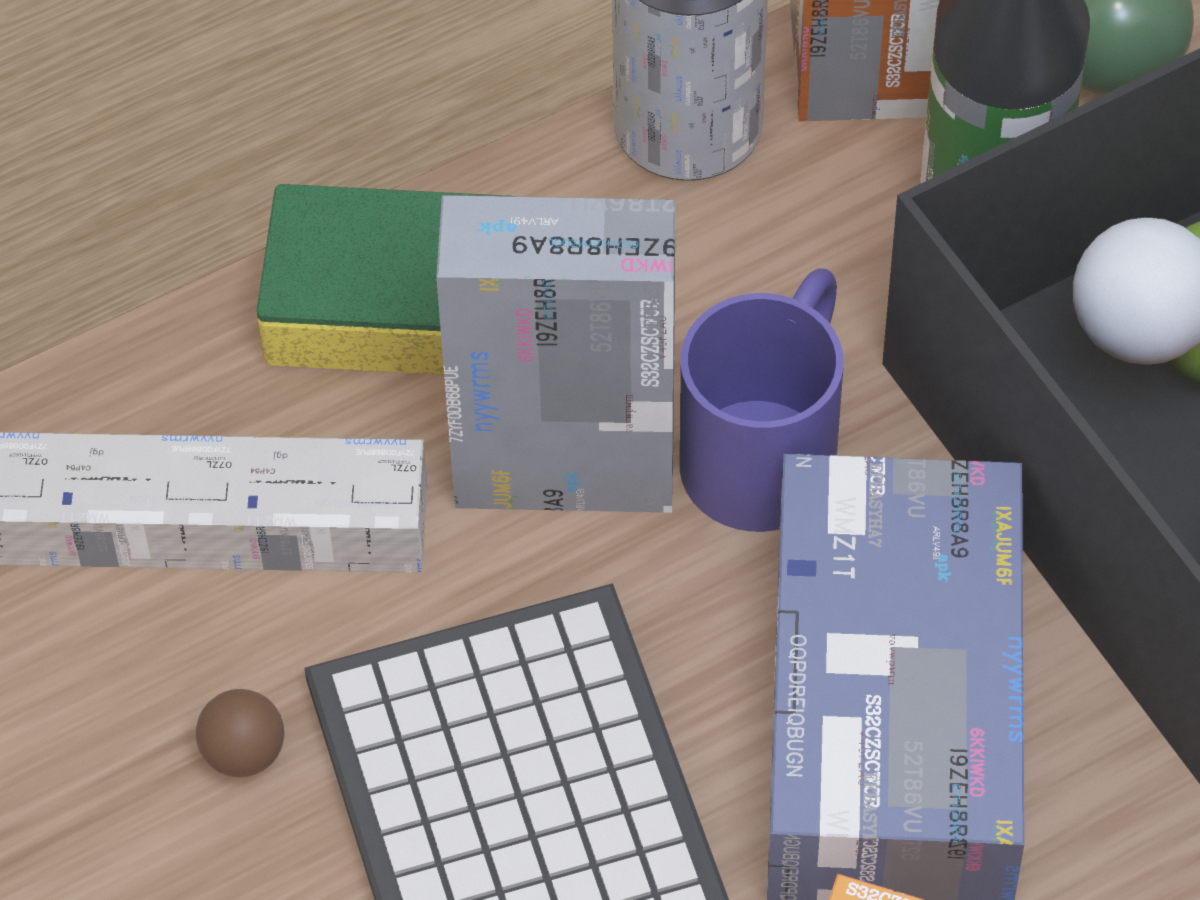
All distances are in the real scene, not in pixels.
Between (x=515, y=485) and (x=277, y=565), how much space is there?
103 millimetres

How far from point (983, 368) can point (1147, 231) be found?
8.5 cm

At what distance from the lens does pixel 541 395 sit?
1532 mm

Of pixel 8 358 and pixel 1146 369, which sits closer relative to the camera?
pixel 1146 369

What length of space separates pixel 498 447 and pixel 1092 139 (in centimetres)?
27.4

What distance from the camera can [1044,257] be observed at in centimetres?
163.8

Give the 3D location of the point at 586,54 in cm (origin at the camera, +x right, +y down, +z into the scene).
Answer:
(-0.9, -27.6, 270.0)

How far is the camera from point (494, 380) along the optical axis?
152.4cm

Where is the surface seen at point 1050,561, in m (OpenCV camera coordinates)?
(0.183, 0.045, 1.569)

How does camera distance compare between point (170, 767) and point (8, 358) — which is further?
point (8, 358)

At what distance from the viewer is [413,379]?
5.386ft

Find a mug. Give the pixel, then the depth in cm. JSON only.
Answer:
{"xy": [758, 382], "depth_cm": 161.7}

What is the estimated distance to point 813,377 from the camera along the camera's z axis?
159.5cm

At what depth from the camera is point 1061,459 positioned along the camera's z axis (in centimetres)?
151.1

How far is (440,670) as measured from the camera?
5.067 ft

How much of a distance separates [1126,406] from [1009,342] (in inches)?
5.43

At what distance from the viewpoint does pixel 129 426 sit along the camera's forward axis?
1.630 m
